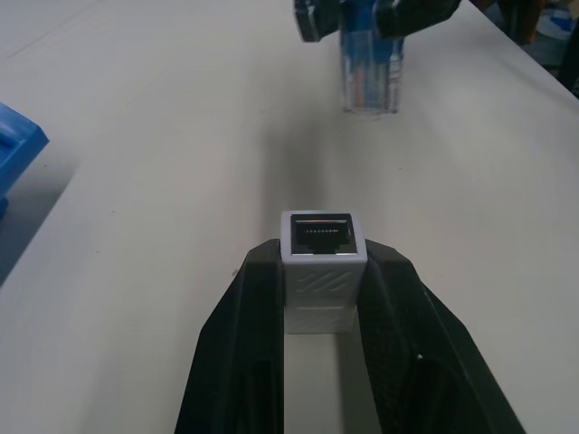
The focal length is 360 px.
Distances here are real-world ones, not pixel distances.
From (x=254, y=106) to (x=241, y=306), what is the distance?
167 millimetres

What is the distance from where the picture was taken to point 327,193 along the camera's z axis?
15.4 cm

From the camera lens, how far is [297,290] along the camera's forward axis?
0.088 meters

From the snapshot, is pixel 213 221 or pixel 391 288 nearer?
pixel 391 288

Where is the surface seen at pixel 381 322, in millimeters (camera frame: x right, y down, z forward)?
(18, 21, 70)

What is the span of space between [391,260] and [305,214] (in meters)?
0.024

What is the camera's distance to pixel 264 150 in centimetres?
17.8

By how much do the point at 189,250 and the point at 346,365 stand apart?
0.231 feet

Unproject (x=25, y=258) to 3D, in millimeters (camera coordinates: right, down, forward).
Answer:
(-102, 16, 136)

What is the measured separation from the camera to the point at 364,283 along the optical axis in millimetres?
84

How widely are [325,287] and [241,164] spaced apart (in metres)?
0.099

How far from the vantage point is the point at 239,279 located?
7.4cm

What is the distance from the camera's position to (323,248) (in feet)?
0.275

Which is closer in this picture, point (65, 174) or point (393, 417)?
point (393, 417)

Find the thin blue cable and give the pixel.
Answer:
(370, 82)

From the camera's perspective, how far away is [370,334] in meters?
0.077

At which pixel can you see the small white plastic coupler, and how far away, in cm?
(317,259), 8.2 cm

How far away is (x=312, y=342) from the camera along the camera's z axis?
3.98 inches

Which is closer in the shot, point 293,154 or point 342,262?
point 342,262
